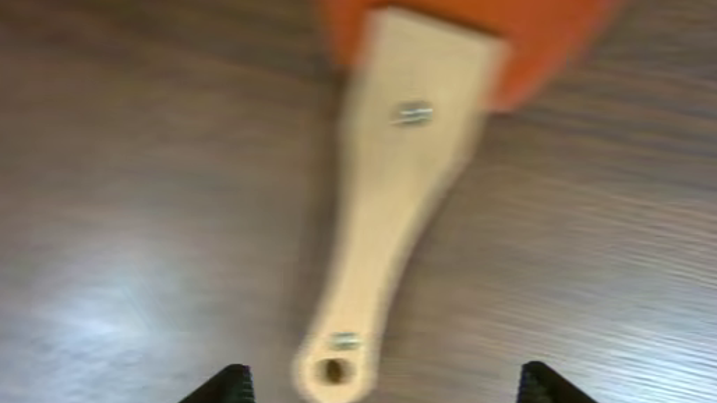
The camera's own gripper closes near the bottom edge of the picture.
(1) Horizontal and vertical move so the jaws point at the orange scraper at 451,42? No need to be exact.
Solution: 2 cm to the right, 6 cm up
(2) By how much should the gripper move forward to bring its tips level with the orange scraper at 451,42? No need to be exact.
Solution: 6 cm
